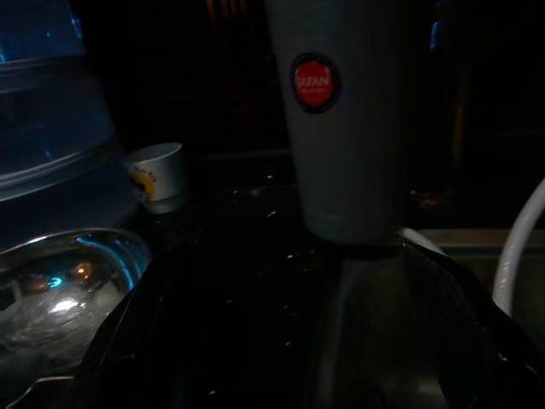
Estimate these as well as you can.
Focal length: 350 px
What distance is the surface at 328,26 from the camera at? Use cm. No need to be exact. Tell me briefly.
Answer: The surface at 328,26 sits 26 centimeters from the camera.
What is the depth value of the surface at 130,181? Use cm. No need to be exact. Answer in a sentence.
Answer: The camera is separated from the surface at 130,181 by 48 centimeters.
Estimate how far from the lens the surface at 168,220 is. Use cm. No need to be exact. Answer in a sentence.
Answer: The surface at 168,220 has a depth from the camera of 46 centimeters.
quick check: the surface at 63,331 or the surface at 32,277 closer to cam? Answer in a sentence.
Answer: Of the surface at 63,331 and the surface at 32,277, the camera is closer to the surface at 63,331.
